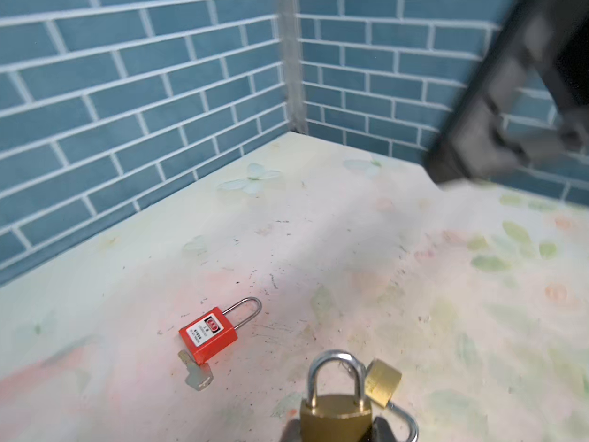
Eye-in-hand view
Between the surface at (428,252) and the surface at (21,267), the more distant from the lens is the surface at (21,267).
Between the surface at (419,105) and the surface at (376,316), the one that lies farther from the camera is the surface at (419,105).
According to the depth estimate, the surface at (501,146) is 3 inches from the camera.
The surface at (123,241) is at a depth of 20 inches.
